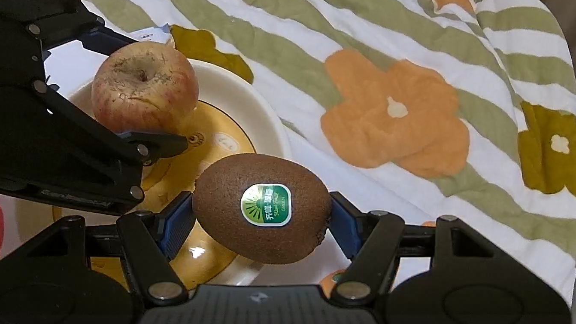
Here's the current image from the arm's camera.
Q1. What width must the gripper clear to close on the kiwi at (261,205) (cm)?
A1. 5.5

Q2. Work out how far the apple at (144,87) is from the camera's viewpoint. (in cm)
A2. 17.6

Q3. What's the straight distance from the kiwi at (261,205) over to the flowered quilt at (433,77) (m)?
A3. 0.511

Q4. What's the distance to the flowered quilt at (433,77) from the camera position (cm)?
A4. 50.5

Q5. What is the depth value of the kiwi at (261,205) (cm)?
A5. 11.5

